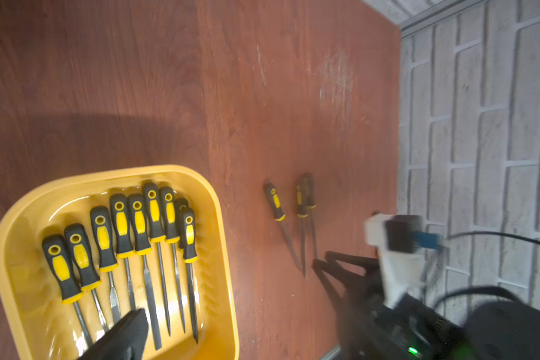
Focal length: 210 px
Aiming the tool tip at the shallow yellow plastic tub located at [45, 328] without moving forward requires 16 cm to the left and 8 cm down.
To be level with the shallow yellow plastic tub located at [45, 328], the gripper must still advance 5 cm.
